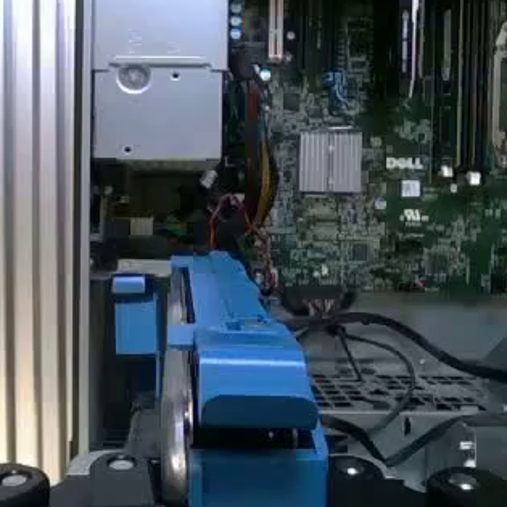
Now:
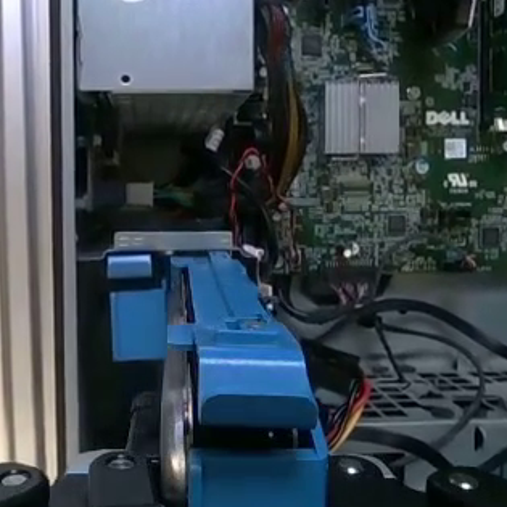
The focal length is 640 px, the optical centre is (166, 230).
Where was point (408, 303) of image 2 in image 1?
[368, 316]
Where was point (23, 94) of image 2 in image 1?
[55, 136]
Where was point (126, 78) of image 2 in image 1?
[128, 149]
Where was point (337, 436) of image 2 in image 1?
hidden
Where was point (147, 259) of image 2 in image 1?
[142, 280]
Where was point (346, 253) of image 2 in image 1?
[316, 274]
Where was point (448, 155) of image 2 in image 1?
[404, 194]
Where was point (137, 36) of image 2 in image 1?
[137, 119]
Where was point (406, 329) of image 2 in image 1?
[363, 338]
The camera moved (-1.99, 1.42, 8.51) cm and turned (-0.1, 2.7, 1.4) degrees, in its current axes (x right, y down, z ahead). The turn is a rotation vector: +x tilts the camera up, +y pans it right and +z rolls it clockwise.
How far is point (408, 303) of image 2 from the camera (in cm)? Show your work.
Same point in image 1: (368, 316)
Lens distortion: small
Without the rotation = (368, 316) rotated by (0.1, -2.7, -1.4) degrees = (337, 309)
Parallax in x = 337 - 408 = -71 px
Pixels from centre = 337 - 166 = 171 px
Depth = (focal length · move right - pixels from centre · move ahead) / parallax = (640 · (-1.99) - 171 · 8.51) / (-71) = (-1273.6 - 1455.21) / (-71) = -2728.81 / (-71) = 38.4 cm
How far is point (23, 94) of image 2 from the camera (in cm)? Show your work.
Same point in image 1: (55, 136)
Lens distortion: small
Without the rotation = (55, 136) rotated by (0.1, -2.7, -1.4) degrees = (21, 137)
Parallax in y = 137 - 94 = 43 px
Pixels from centre = 137 - 230 = -93 px
Depth = (focal length · move down - pixels from centre · move ahead) / parallax = (640 · 1.42 - (-93) · 8.51) / 43 = (908.8 - (-791.43)) / 43 = 1700.23 / 43 = 39.5 cm
